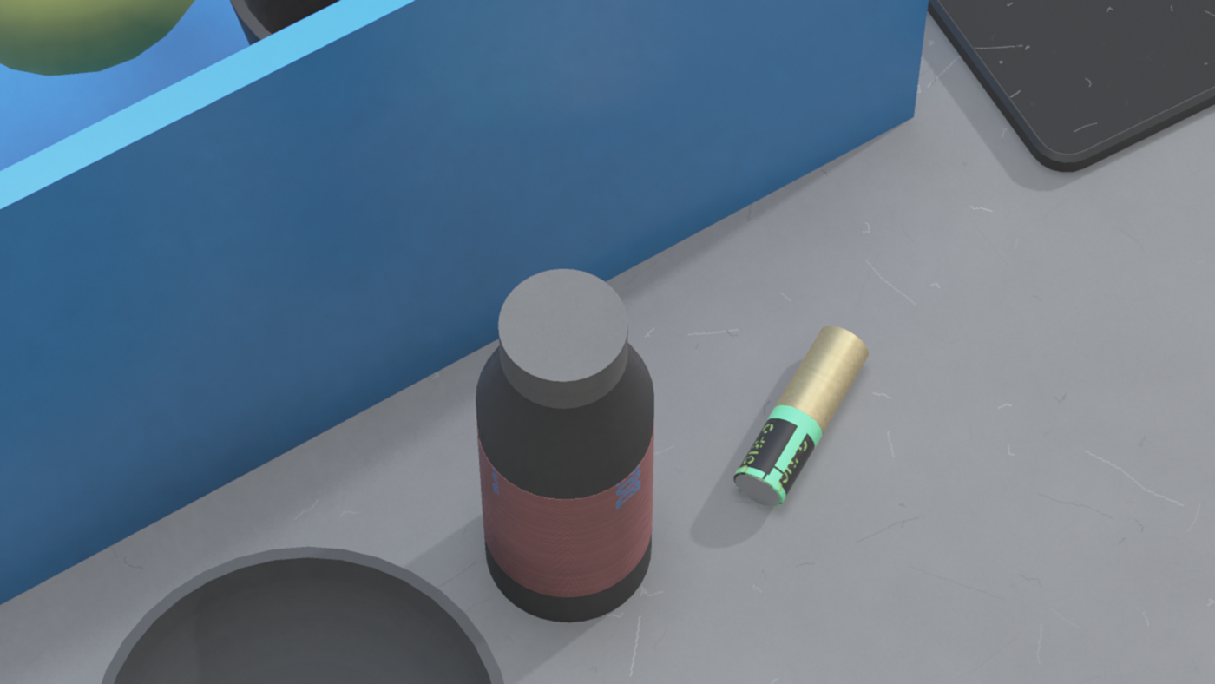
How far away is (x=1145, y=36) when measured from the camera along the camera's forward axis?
3.454 ft

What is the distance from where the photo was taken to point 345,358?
3.204 ft

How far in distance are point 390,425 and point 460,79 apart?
133 mm

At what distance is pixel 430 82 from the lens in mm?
894

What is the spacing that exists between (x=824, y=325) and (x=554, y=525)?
12.4cm

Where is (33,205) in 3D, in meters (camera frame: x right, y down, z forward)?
(-0.126, -0.030, 0.842)

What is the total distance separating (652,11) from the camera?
0.926 meters

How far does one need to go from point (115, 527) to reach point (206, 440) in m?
0.034

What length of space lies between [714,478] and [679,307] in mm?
52

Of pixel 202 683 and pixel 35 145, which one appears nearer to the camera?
pixel 202 683

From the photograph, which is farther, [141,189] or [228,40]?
[228,40]

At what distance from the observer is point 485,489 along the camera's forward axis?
939 millimetres

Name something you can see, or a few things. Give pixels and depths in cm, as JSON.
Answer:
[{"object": "battery", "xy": [801, 416], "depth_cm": 98.7}]

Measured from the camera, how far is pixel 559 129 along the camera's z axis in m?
0.946

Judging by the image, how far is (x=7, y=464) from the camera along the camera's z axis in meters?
0.924

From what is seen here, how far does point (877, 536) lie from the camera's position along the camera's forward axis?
3.235ft

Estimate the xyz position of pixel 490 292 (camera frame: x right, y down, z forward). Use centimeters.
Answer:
(-3.0, -1.3, 99.2)
